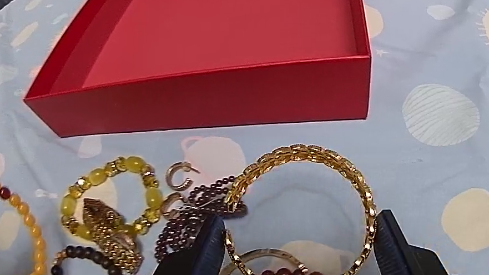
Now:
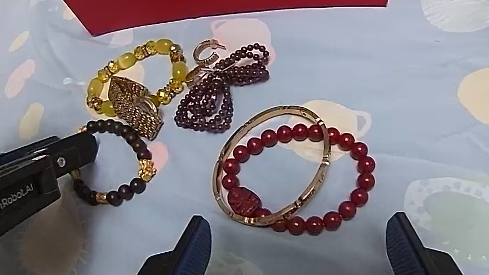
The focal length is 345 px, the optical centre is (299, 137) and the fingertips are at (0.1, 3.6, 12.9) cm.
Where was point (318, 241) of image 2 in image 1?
out of view
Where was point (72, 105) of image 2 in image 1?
[47, 223]
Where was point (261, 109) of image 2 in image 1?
[243, 250]
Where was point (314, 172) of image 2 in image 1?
out of view
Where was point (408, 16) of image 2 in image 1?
[390, 131]
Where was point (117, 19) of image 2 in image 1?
[84, 124]
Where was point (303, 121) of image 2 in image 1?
[286, 264]
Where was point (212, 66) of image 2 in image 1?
[188, 197]
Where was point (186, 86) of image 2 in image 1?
[162, 216]
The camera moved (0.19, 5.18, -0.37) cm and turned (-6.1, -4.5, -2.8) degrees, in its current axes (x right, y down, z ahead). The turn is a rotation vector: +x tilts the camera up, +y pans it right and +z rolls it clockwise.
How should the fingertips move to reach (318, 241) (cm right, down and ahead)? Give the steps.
Same point in image 1: out of view, so can't triangulate
Depth by eye ~ 13.9 cm
Right of the camera = (x - centre x) * depth / focal length = (318 - 299) * 13.9 / 345 = 0.8 cm
Down from the camera = (y - centre y) * depth / focal length = (241 - 137) * 13.9 / 345 = 4.2 cm
From the fingertips = (right, down, depth) - fingertips = (0.8, 4.2, 13.9) - (0.1, 3.6, 12.9) = (0.7, 0.6, 1.0) cm
If I closed now, would that point be between the fingertips? maybe
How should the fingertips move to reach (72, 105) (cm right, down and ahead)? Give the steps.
Same point in image 1: (47, 223)
Lens distortion: too large to triangulate
Depth by eye ~ 20.7 cm
Right of the camera ~ -16.3 cm
Down from the camera ~ -2.3 cm
From the fingertips = (right, down, depth) - fingertips = (-16.3, -2.3, 20.7) - (0.1, 3.6, 12.9) = (-16.4, -5.9, 7.8) cm
If I closed now, would that point be between the fingertips? no
